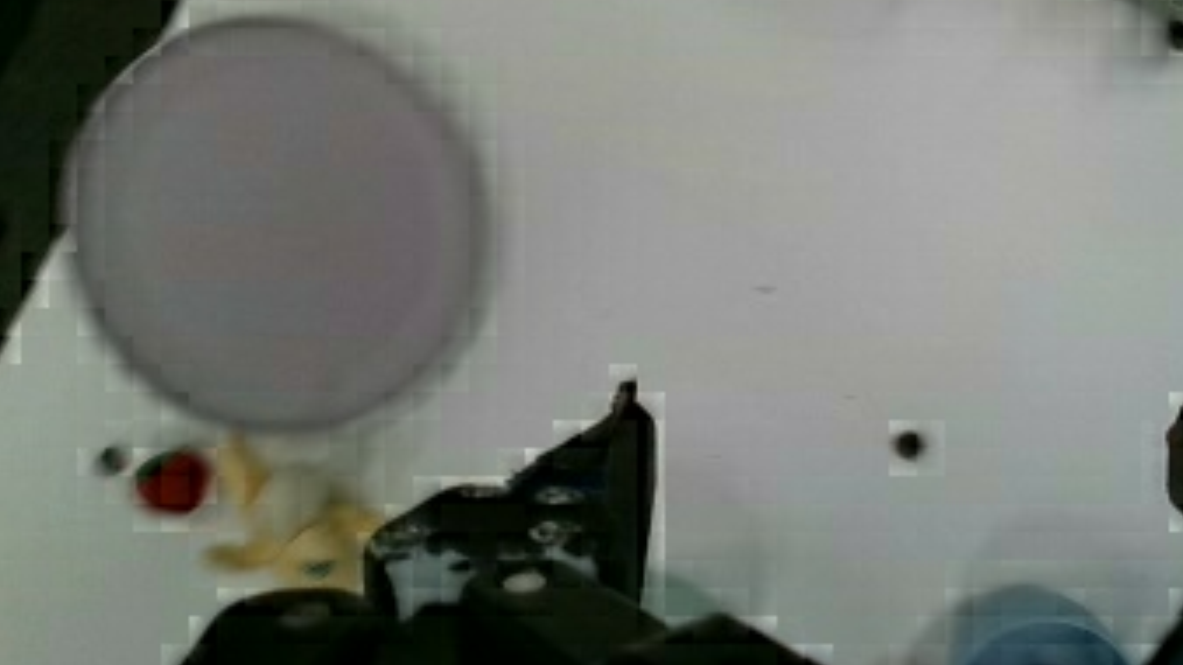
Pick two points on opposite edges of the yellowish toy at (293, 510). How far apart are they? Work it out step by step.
Actual size ≈ 5.1 cm
Endpoints: (274, 571), (307, 468)
Size in the image = sqrt((307 - 274)^2 + (571 - 468)^2) = 108 px
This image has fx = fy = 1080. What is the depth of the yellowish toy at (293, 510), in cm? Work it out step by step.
Distance from the camera = focal length * actual size / size in the image = 1080 * 5.1 / 108 = 51.0 cm
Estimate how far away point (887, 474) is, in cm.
53.0
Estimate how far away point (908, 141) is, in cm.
53.9
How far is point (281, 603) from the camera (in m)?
0.097
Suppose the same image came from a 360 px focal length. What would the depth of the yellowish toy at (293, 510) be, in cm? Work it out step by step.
Distance from the camera = focal length * actual size / size in the image = 360 * 5.1 / 108 = 17.0 cm
